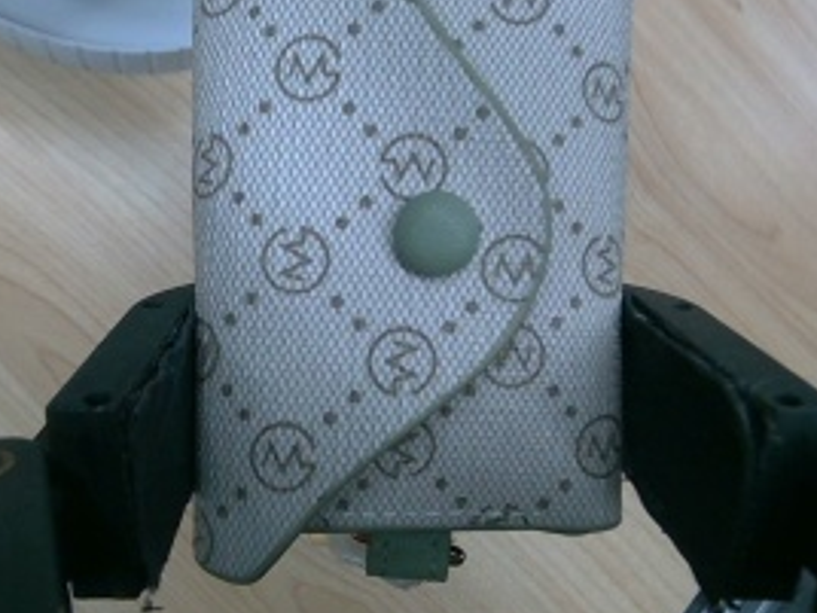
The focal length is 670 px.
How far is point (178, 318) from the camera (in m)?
0.085
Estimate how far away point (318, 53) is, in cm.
8.0
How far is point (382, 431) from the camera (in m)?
0.082
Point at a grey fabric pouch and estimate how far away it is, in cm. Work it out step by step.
Position in the image: (410, 227)
Opposite edges: (199, 251), (620, 251)
Apparent size = 620 - 199 = 421 px
Real size ≈ 5.3 cm
Distance = focal length * real size / apparent size = 670 * 5.3 / 421 = 8.4 cm
